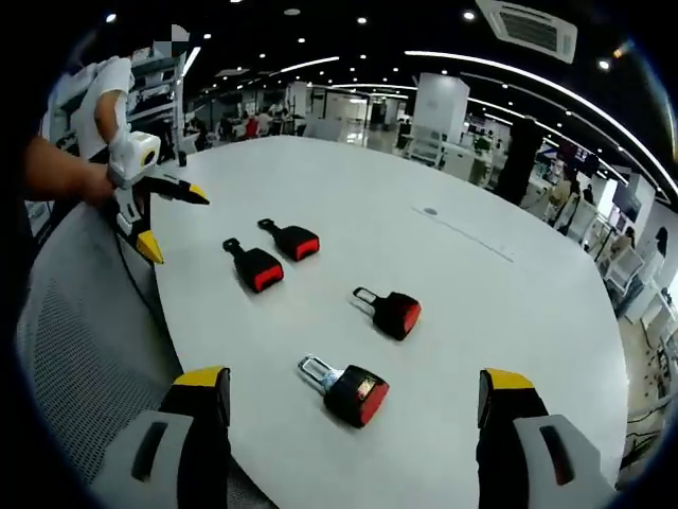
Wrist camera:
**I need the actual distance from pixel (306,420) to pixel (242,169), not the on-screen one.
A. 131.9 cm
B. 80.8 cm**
B

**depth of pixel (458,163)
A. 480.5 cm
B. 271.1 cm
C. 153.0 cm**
B

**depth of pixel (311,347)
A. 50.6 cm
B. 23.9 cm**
B

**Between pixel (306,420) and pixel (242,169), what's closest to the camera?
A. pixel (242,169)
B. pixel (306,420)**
B

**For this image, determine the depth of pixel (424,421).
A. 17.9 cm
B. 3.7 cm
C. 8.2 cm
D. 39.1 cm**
A

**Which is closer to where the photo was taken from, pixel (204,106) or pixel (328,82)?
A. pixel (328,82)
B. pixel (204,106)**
B

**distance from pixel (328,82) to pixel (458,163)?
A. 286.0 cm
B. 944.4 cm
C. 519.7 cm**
C

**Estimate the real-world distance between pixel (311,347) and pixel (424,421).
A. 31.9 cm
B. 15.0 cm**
B

